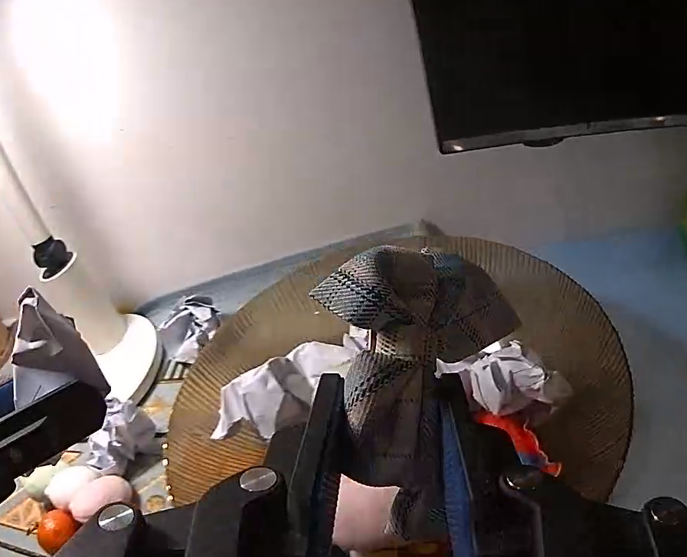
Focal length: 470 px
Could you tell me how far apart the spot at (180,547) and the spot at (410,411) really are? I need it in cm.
Around 5.9 centimeters, point to point.
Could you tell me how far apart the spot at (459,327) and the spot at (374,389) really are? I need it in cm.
Around 2.5 centimeters, point to point.
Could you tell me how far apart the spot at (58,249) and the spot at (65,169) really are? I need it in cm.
Around 8.2 centimeters, point to point.
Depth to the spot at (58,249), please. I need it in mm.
That's 386 millimeters.
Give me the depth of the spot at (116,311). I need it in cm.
Close to 45.8 centimeters.
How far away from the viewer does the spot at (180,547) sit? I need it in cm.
It's roughly 6.7 centimeters from the lens.
